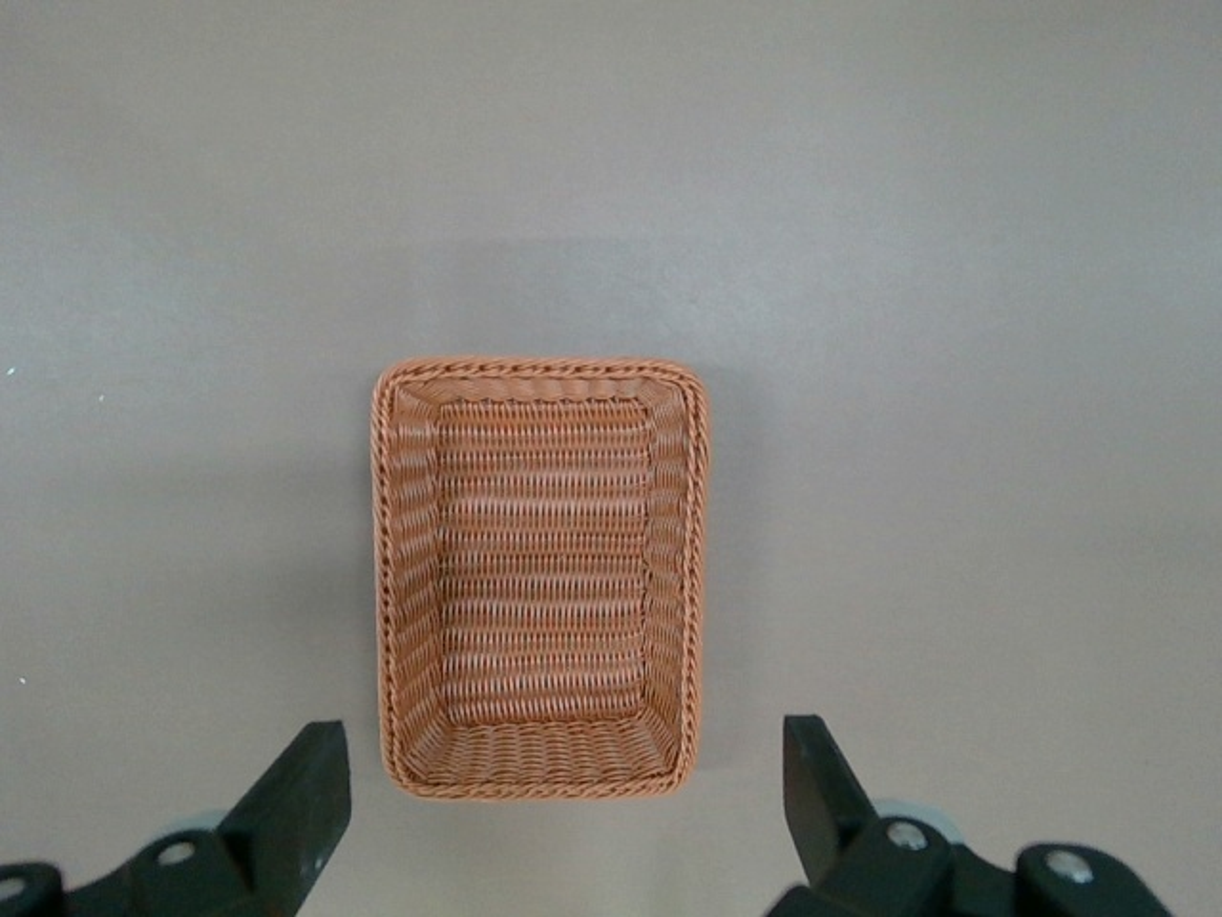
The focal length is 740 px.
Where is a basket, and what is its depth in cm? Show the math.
Position in the image: (539, 575)
Edges: (540, 362), (540, 797)
Apparent span = 797 - 362 = 435 px
Real span ≈ 33.4 cm
Distance = focal length * real span / apparent span = 740 * 33.4 / 435 = 56.8 cm
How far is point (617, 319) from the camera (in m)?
0.585
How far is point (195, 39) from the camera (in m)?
0.545
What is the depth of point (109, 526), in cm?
59.3
